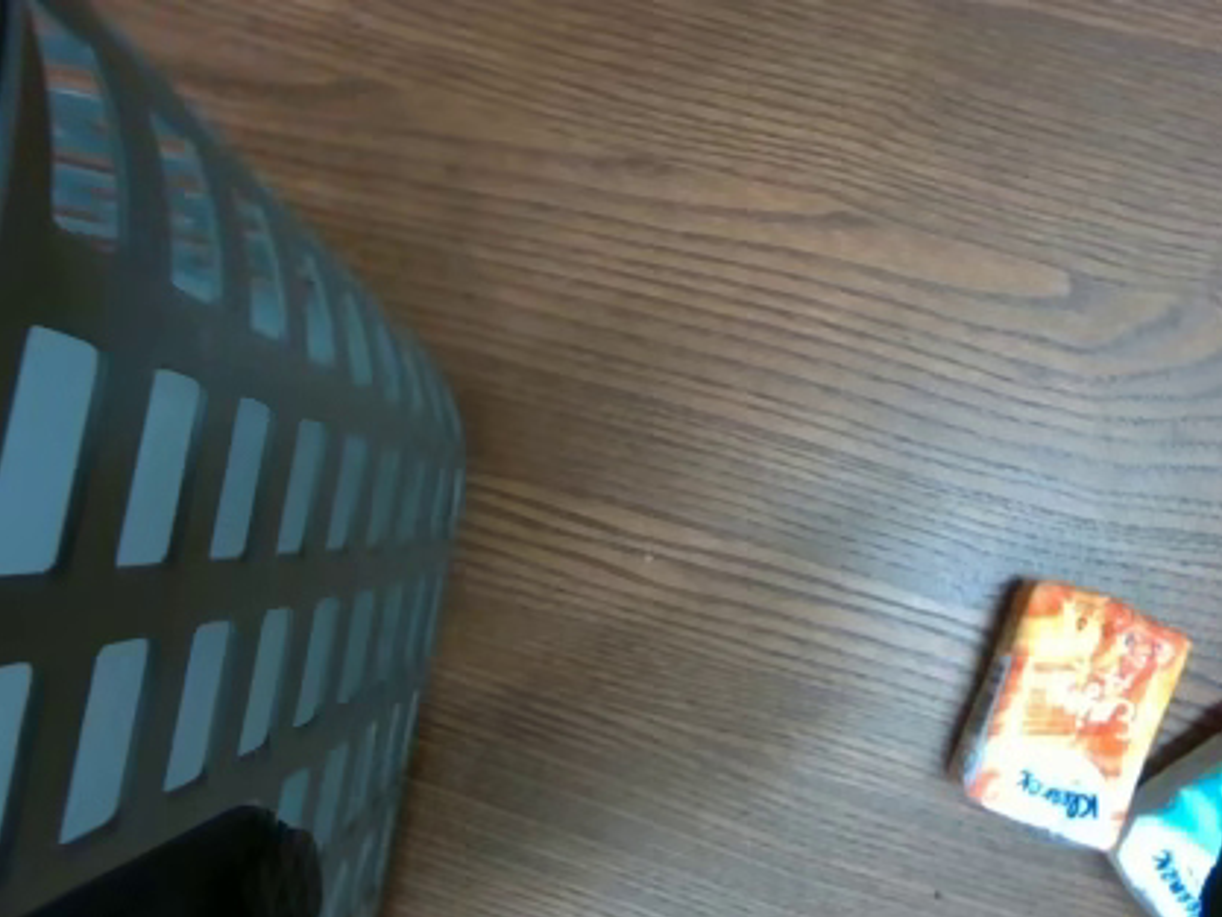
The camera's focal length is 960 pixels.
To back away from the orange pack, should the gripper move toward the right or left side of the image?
left
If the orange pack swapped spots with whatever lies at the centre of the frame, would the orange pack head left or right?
left
